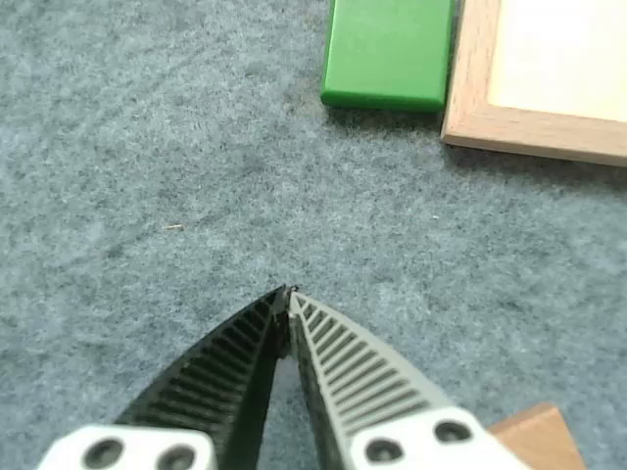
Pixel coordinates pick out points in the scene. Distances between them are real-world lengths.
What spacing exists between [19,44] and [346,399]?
0.516 ft

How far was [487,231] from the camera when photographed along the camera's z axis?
0.128m

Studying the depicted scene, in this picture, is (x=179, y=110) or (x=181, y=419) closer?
(x=181, y=419)

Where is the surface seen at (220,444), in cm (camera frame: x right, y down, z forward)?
(-1.6, 3.6, 7.7)

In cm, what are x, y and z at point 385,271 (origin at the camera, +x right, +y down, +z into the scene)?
(2.1, 1.1, 13.0)

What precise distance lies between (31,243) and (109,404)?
0.185ft

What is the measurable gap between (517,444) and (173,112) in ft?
0.447

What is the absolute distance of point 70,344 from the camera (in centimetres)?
13.9

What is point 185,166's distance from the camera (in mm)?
139

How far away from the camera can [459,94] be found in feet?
0.401

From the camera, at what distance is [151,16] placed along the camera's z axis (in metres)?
0.145

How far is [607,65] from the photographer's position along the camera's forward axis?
124 millimetres

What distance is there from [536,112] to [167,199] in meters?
0.110

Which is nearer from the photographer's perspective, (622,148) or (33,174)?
(622,148)

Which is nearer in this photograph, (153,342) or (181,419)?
(181,419)

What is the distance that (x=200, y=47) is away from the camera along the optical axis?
0.142 m

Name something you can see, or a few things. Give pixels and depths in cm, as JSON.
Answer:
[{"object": "green square", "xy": [389, 51], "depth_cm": 12.5}, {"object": "brown triangle", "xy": [534, 435], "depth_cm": 11.3}]

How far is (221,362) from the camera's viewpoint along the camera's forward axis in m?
0.099
